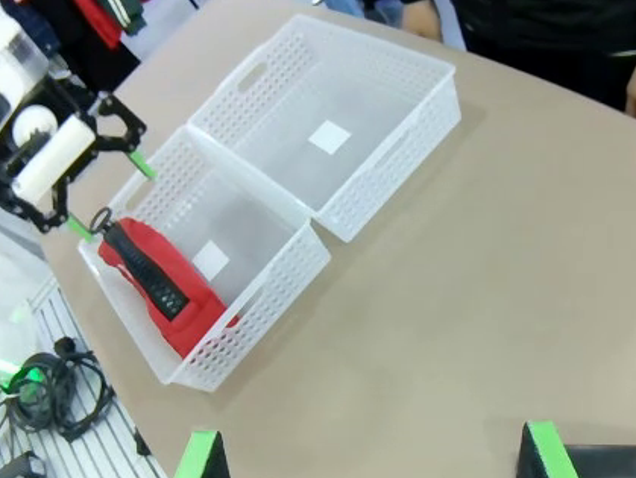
Which one is more distant from the lens: the table at (488, 304) or the small black stapler at (624, 466)? Tell me briefly.
Answer:
the table
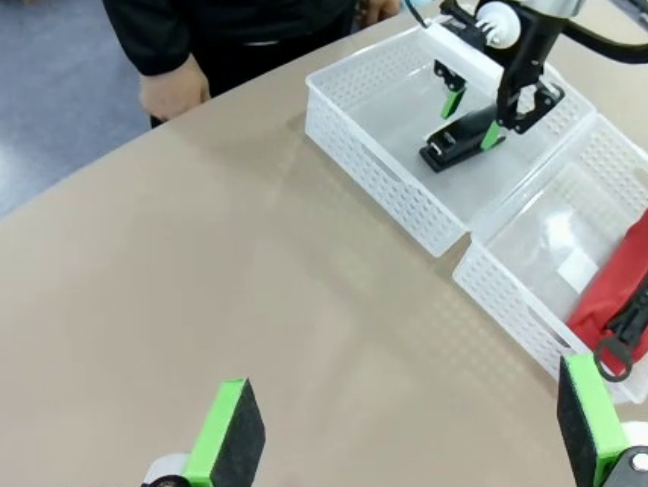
Which one is more distant from the lens: the spot at (242, 478) or the spot at (20, 81)? Tell me briefly.
Answer:
the spot at (20, 81)
